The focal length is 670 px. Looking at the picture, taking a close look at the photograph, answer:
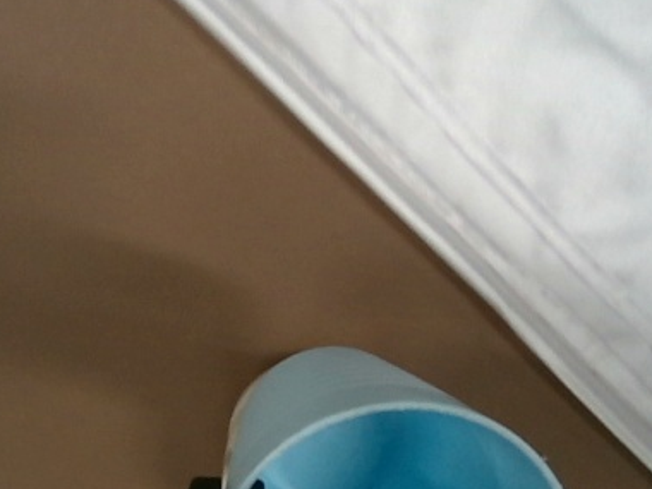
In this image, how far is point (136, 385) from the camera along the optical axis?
24.8 centimetres

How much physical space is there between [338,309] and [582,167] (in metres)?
0.101

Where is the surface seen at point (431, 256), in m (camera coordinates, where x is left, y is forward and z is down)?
(-0.038, 0.246, 0.005)

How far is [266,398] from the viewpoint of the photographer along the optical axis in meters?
0.198

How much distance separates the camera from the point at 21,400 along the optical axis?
24.5 centimetres

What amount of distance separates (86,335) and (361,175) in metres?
0.118

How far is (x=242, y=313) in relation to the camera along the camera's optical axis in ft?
0.802

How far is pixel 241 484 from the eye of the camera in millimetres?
135

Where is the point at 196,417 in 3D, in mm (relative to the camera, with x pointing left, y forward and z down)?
(50, 252, 67)

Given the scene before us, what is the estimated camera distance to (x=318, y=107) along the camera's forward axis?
230 millimetres

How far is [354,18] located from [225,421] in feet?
0.503

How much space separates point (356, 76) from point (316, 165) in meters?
0.033

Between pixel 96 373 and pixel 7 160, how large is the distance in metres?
0.085

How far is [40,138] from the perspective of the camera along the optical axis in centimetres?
22.7

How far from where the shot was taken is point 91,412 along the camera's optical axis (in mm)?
249

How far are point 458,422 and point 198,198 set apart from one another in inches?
4.56

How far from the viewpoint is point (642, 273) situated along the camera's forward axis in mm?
258

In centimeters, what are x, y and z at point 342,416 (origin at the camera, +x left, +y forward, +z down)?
(-0.3, 14.2, 3.7)
